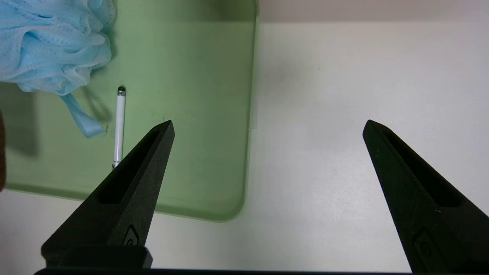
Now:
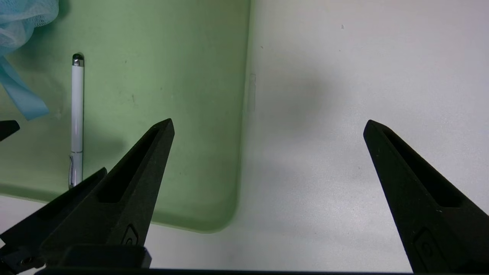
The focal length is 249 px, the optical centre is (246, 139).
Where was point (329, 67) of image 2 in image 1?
[310, 96]
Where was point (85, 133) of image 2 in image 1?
[124, 146]
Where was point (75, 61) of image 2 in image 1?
[120, 92]
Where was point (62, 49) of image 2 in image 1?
[110, 83]
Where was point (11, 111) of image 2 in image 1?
[66, 130]
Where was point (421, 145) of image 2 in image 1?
hidden
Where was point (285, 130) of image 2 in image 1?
[279, 142]
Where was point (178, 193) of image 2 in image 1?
[198, 192]
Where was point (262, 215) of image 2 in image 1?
[263, 208]
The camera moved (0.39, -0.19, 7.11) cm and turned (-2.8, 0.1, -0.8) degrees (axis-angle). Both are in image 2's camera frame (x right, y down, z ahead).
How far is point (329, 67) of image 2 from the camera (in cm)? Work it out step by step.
In image 1: (310, 96)
Lens distortion: small
Corrected for the turn = (310, 96) rotated by (2.8, -0.1, 0.8) degrees = (311, 84)
Shift in x = 311 - 329 = -18 px
Pixels from centre = 311 - 246 = 65 px
Depth = (focal length * move right - pixels from centre * move ahead) / shift = (249 * 0.39 - 65 * 7.11) / (-18) = (97.11 - 462.15) / (-18) = -365.04 / (-18) = 20.3 cm
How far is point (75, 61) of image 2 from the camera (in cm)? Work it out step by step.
In image 1: (120, 92)
Lens distortion: small
Corrected for the turn = (120, 92) rotated by (2.8, -0.1, 0.8) degrees = (119, 77)
Shift in x = 119 - 75 = 44 px
Pixels from centre = 119 - 246 = -127 px
Depth = (focal length * move right - pixels from centre * move ahead) / shift = (249 * 0.39 - (-127) * 7.11) / 44 = (97.11 - (-902.97)) / 44 = 1000.08 / 44 = 22.7 cm
